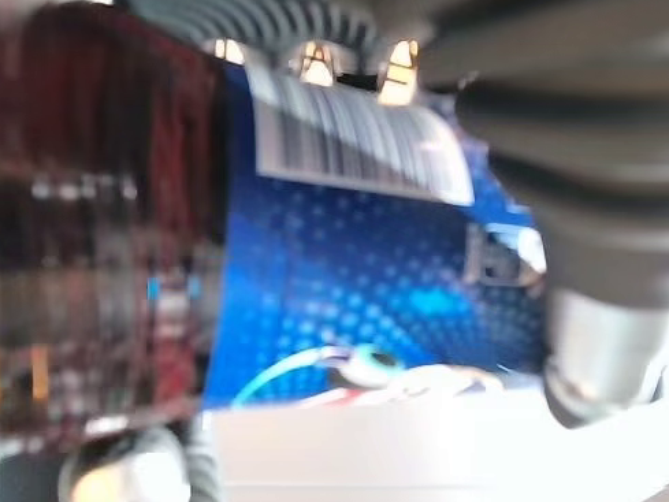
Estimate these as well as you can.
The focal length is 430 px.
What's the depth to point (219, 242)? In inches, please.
Roughly 2.5 in.
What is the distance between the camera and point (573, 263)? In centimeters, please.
Depth: 7.0 cm.
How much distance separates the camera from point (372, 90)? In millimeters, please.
Estimated at 101 mm.
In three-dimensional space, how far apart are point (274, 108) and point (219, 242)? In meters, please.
roughly 0.025 m
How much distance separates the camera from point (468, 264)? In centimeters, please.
It's about 8.0 cm away.
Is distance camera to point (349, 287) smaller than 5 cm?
Nope
